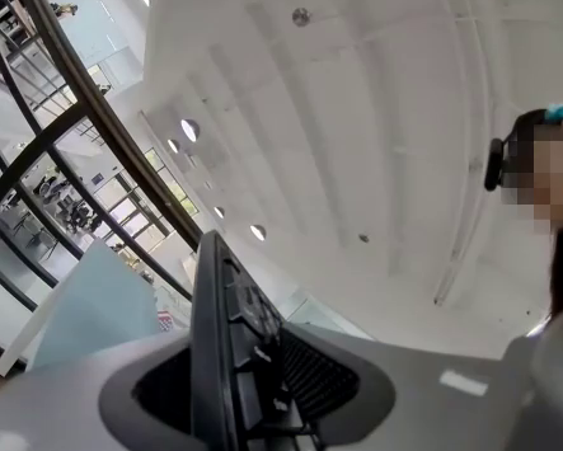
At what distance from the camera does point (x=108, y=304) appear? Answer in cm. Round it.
approx. 27 centimeters
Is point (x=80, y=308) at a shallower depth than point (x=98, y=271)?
yes
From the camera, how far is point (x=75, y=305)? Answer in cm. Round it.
approx. 18 centimeters
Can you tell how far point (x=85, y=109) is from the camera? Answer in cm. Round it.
approx. 34 centimeters
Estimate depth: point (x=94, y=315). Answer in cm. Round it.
approx. 21 centimeters
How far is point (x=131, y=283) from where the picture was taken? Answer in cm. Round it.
approx. 41 centimeters
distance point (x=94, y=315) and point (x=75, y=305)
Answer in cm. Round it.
approx. 4 centimeters
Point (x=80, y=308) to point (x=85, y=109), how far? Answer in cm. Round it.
approx. 57 centimeters
